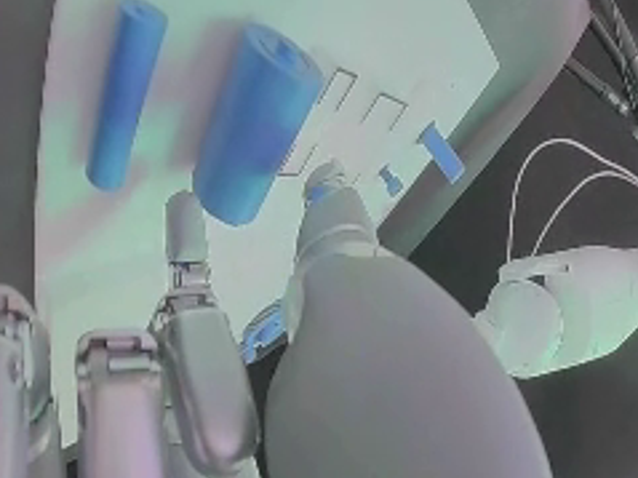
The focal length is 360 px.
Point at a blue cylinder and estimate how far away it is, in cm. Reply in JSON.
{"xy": [273, 86], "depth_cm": 11.0}
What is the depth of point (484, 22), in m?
0.215
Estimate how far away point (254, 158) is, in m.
0.128
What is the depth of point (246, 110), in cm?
11.7
